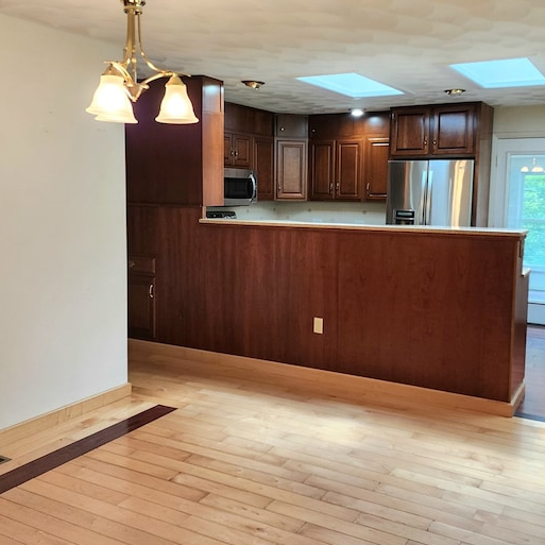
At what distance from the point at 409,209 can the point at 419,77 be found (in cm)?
171

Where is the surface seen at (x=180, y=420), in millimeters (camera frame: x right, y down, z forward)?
(-540, 865, 3508)

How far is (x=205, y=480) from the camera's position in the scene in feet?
9.05

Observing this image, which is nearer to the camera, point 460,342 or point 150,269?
point 460,342

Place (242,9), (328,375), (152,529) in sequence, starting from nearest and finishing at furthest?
(152,529), (242,9), (328,375)

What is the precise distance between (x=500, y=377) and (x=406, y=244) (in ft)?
3.29

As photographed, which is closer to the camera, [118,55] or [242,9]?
[242,9]

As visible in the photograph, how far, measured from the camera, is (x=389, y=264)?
3.89 meters

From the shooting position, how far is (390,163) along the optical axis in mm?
5897

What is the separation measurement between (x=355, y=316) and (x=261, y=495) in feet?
5.61

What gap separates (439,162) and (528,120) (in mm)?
1028

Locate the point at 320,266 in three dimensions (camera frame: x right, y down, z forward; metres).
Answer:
(0.34, -0.05, 4.16)

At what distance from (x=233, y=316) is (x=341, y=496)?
2158mm

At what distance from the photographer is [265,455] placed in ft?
9.92

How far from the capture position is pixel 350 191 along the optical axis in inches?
251

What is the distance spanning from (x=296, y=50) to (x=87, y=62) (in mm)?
1247

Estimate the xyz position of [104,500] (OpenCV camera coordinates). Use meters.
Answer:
(-0.72, 0.98, 2.60)

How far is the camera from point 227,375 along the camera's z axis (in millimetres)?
4405

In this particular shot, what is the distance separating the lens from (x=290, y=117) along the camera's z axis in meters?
6.42

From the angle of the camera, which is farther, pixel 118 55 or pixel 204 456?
pixel 118 55

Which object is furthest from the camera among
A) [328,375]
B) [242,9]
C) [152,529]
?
[328,375]

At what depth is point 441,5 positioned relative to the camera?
272 cm

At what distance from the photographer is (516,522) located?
7.84ft
